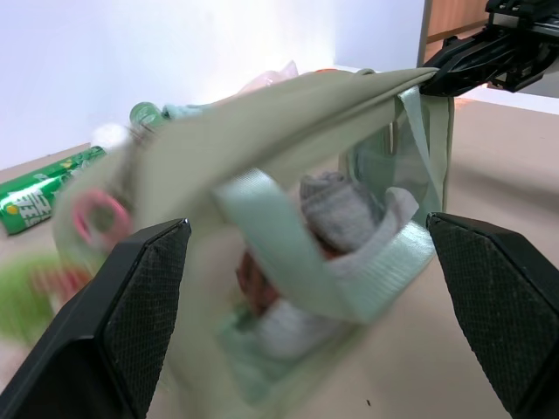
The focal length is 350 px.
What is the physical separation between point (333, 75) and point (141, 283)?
18.3 cm

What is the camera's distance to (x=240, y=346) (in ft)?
0.778

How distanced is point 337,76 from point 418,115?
60 mm

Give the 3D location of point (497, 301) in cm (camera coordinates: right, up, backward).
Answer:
(4.5, -1.9, -7.0)

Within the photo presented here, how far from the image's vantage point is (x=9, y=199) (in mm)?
366

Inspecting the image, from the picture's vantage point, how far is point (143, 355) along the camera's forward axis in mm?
68

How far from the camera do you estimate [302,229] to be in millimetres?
154

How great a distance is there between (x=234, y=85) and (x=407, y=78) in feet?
1.965

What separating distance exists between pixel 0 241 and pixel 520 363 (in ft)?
1.558

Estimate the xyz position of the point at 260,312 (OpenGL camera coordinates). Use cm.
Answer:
(-1.3, -7.2, -24.0)

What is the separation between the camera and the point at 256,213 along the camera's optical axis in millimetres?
143

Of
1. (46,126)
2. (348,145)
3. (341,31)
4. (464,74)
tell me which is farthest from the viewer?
(341,31)

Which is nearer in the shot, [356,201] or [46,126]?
[356,201]

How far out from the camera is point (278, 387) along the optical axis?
21.1 cm

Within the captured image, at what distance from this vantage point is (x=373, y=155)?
26.7 centimetres

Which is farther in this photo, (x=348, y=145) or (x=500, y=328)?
(x=348, y=145)

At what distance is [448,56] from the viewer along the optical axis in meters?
0.241

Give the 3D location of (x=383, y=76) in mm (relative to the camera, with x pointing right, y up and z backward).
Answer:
(61, 79, -204)

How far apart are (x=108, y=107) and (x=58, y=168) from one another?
9.48 inches

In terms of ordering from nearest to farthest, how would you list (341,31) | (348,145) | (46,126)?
1. (348,145)
2. (46,126)
3. (341,31)

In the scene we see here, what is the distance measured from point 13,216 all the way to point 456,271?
1.429 feet

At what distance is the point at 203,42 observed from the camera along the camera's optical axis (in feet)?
2.204

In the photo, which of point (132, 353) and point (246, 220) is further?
point (246, 220)
